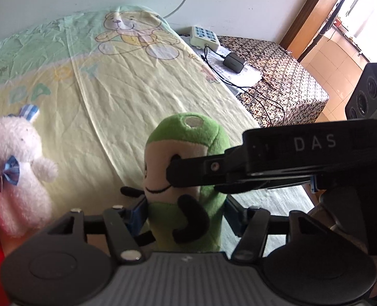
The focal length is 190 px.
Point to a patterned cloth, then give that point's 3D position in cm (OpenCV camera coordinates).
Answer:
[282,83], at (36.9, -27.5, 66.6)

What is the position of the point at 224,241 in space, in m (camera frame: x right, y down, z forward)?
(0.039, 0.095, 0.189)

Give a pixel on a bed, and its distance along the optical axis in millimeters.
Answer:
[136, 88], 263 millimeters

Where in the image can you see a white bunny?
[16,171]

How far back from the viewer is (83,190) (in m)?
0.175

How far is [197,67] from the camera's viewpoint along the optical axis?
0.331m

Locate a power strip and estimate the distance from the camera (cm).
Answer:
[205,35], 56.9 cm

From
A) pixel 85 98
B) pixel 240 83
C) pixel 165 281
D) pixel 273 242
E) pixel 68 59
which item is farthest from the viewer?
pixel 240 83

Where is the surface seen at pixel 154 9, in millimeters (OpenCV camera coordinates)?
(-108, -453, 481)

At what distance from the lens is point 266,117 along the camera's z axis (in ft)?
1.699

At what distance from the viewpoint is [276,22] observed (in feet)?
2.636

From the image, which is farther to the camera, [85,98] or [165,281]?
[85,98]

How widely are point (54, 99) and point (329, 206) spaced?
32.6 centimetres

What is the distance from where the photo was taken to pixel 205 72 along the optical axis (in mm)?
327

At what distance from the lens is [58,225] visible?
7.2 centimetres

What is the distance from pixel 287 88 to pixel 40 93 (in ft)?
2.558

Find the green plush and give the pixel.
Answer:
(159, 165)

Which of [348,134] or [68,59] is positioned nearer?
[348,134]

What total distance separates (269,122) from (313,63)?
2149 millimetres

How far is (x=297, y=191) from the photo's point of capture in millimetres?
251

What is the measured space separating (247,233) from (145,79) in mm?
266

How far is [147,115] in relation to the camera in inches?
9.64
